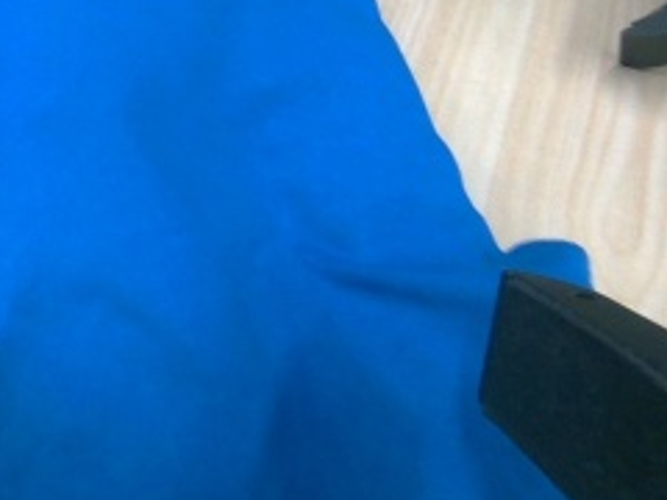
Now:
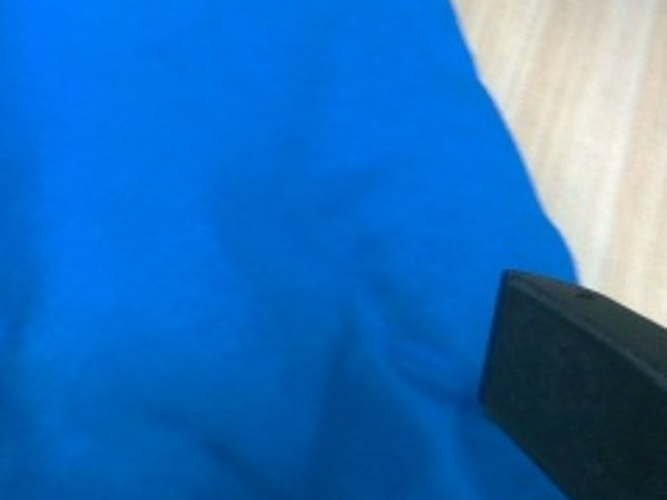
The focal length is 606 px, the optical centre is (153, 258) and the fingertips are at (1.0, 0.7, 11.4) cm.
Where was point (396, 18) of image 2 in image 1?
out of view
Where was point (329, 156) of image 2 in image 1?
[242, 83]
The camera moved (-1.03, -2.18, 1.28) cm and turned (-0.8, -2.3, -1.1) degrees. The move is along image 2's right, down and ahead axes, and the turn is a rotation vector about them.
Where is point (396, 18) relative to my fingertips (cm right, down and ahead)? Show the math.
In image 1: out of view, so can't triangulate
Estimated depth ≈ 14.5 cm
Right of the camera = (x - centre x) * depth / focal length = (396 - 153) * 14.5 / 606 = 5.8 cm
Down from the camera = (y - centre y) * depth / focal length = (18 - 258) * 14.5 / 606 = -5.7 cm
Offset = (right, down, depth) - fingertips = (5.8, -5.7, 14.5) - (1.0, 0.7, 11.4) = (4.8, -6.4, 3.1) cm
Between the fingers? no
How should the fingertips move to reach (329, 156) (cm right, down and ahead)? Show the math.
In image 1: (242, 83)
Lens distortion: small
Without the rotation = (242, 83) rotated by (0.8, 2.3, 1.1) degrees = (271, 75)
Shift in y = 75 - 156 = -81 px
Pixels from centre = 75 - 258 = -183 px
Depth = (focal length * move down - pixels from centre * move ahead) / shift = (606 * (-2.18) - (-183) * 1.28) / (-81) = (-1321.08 - (-234.24)) / (-81) = -1086.84 / (-81) = 13.4 cm
Right of the camera = (x - centre x) * depth / focal length = (329 - 153) * 13.4 / 606 = 3.9 cm
Down from the camera = (y - centre y) * depth / focal length = (156 - 258) * 13.4 / 606 = -2.3 cm
Offset = (right, down, depth) - fingertips = (3.9, -2.3, 13.4) - (1.0, 0.7, 11.4) = (2.9, -3.0, 2.0) cm
Between the fingers? no
